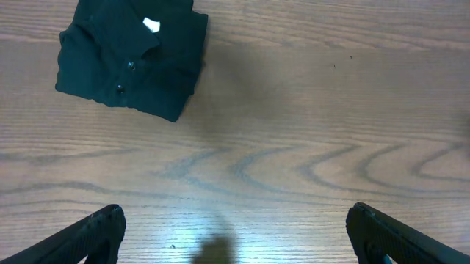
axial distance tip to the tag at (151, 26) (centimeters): 34.3
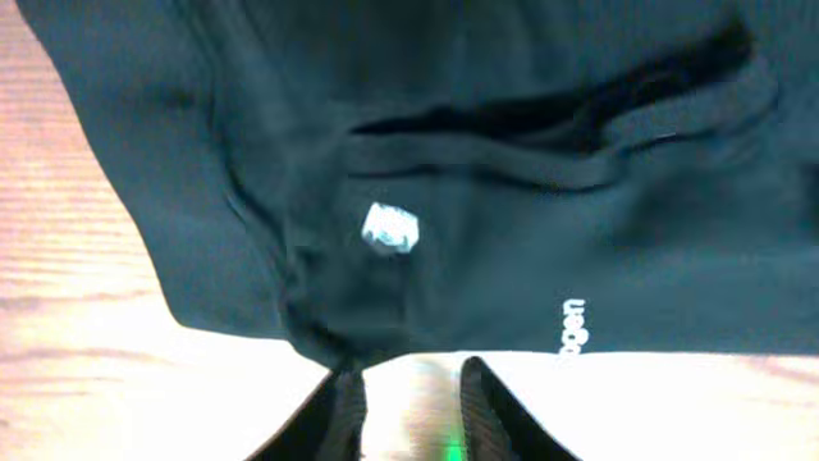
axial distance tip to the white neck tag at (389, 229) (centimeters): 10.1
